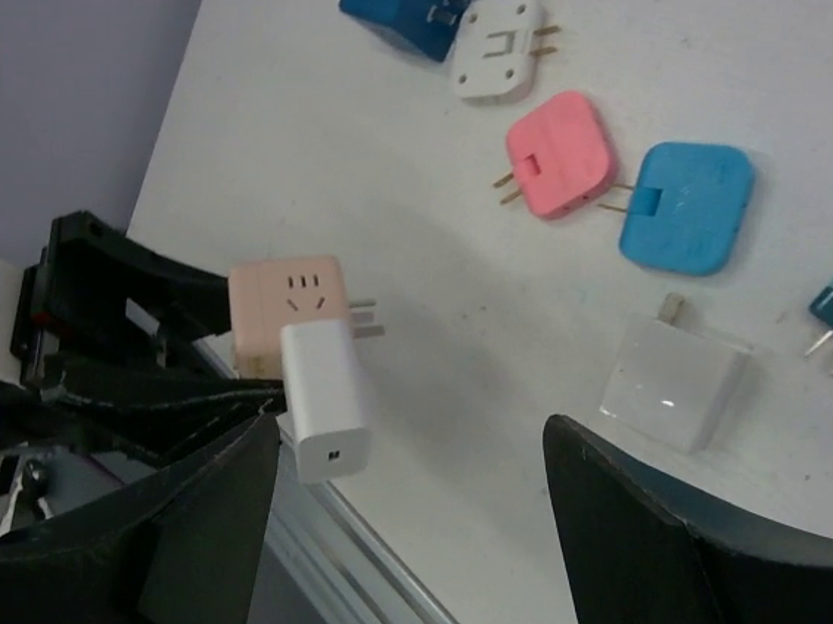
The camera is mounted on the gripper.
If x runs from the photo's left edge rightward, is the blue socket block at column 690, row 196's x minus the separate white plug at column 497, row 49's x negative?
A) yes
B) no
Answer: B
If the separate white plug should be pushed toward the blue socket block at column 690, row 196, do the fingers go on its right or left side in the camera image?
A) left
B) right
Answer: A
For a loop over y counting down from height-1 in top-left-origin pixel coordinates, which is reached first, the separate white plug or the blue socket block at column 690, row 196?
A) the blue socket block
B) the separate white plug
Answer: A
